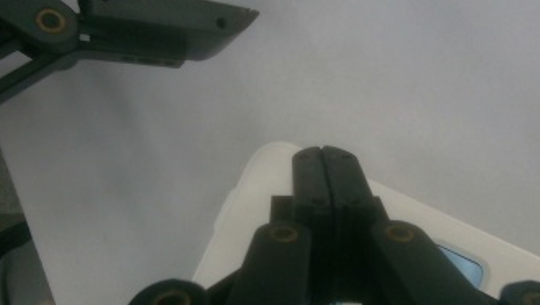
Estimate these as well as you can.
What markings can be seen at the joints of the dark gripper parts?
The joints have round, brass-coloured rings on them.
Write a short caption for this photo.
A dark robot gripper hovers over a white object with rounded corners while another dark gripper reaches in from the upper left.
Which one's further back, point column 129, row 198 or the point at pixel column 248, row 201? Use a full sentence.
Of the two, point column 129, row 198 and the point at pixel column 248, row 201, the farther is point column 129, row 198.
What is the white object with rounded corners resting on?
A plain light grey surface
